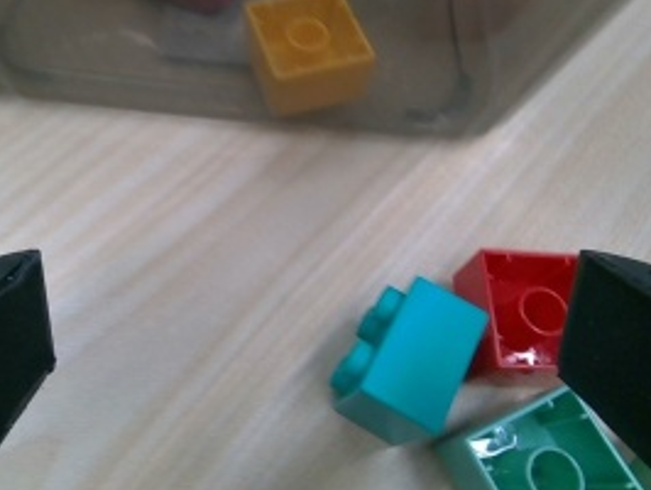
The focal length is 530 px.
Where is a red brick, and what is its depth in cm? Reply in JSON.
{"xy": [520, 309], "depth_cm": 13.6}
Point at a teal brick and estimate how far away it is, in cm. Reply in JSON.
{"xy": [412, 358], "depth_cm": 11.9}
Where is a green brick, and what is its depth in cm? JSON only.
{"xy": [546, 474], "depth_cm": 12.4}
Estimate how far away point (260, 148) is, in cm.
17.8
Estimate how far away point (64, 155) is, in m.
0.172
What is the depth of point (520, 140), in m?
0.186
